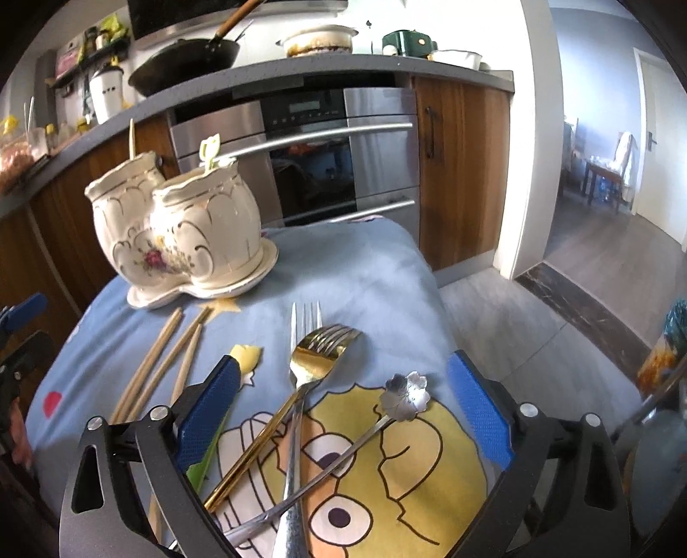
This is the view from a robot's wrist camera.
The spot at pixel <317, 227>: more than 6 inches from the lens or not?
yes
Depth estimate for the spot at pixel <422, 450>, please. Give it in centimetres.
11 centimetres
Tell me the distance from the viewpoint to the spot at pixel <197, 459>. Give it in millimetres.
64 millimetres
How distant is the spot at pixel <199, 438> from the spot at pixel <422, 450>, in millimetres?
103 millimetres
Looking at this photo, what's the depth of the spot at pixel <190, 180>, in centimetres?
16 centimetres
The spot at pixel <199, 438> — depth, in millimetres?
69 millimetres
